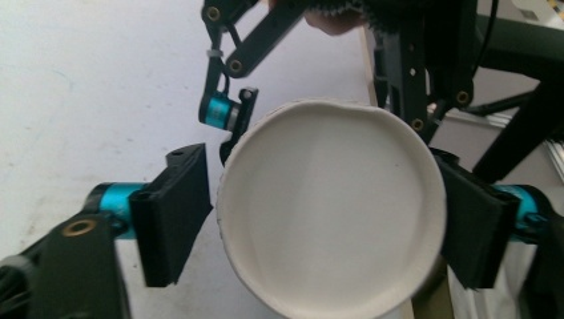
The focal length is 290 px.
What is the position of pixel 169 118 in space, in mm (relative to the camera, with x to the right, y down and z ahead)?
(-106, -38, 272)

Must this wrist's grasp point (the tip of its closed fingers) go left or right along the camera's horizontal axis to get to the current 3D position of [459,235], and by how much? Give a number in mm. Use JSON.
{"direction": "right", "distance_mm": 39}

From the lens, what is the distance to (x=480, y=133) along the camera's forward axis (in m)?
1.13

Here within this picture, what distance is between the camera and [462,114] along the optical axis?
1.17 m

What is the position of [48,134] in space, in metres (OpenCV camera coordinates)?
(-0.203, -0.021, 0.249)

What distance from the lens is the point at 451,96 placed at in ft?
0.43

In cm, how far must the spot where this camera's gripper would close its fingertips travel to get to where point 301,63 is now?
25.8

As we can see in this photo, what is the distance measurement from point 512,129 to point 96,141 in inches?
20.28

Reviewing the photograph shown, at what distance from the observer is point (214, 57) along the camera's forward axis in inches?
5.08

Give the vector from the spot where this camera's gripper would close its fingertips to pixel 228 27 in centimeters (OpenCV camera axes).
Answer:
(-3.3, -6.5, 1.3)

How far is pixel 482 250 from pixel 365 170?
34mm

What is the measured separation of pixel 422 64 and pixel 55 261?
0.14 meters

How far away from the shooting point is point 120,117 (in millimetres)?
268

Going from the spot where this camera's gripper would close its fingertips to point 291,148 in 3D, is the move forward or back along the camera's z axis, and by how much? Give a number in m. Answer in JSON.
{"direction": "back", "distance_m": 0.037}

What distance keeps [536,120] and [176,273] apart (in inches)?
19.07

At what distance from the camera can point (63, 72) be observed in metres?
0.29

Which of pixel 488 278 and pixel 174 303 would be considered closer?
pixel 488 278

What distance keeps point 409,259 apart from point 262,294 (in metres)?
0.04

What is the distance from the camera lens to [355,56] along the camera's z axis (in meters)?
0.36

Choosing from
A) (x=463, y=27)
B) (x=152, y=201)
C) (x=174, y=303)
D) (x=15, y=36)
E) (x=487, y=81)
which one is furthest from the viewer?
(x=487, y=81)

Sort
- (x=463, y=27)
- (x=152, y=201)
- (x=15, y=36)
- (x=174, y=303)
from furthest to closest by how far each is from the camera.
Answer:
(x=15, y=36) > (x=174, y=303) > (x=463, y=27) > (x=152, y=201)

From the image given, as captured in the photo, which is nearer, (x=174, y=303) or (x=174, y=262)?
(x=174, y=262)

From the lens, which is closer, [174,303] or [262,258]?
[262,258]

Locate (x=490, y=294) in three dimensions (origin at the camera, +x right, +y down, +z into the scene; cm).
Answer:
(18.2, 11.9, 25.1)

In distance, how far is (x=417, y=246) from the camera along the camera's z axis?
8.0 centimetres

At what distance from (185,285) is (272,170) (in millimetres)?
153

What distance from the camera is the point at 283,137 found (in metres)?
0.08
